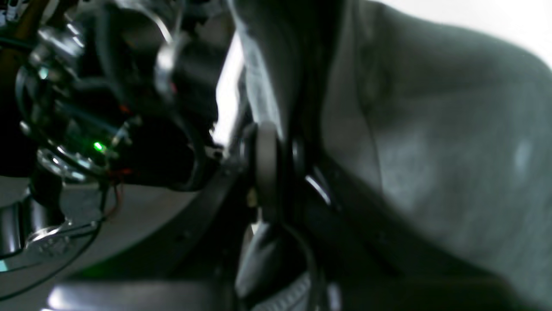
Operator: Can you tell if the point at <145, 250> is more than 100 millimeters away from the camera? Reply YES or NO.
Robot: NO
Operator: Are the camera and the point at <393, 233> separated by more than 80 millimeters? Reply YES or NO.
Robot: NO
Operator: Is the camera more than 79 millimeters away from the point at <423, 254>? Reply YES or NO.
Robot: NO
